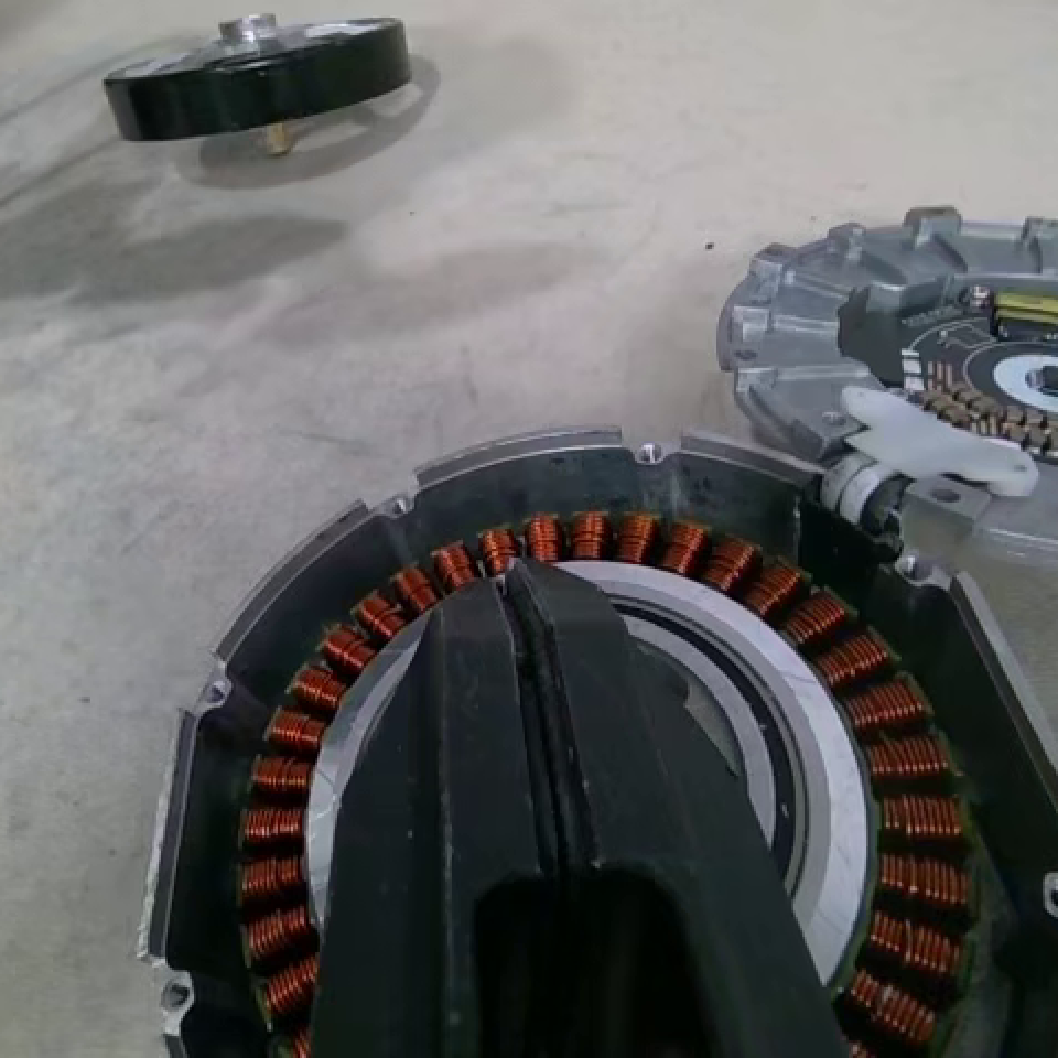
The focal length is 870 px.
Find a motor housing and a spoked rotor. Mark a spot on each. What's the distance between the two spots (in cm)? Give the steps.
Motor housing: at (620, 774), depth ≈ 6.3 cm
Spoked rotor: at (256, 78), depth ≈ 20.1 cm
Difference across the image ≈ 13.8 cm
Depth difference = 20.1 - 6.3 = 13.8 cm
Total distance = √(difference across the image² + depth difference²) = √(13.8² + 13.8²) = 19.5 cm
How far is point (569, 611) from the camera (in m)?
0.084
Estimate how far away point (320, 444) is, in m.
0.167
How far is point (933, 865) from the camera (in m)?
0.085
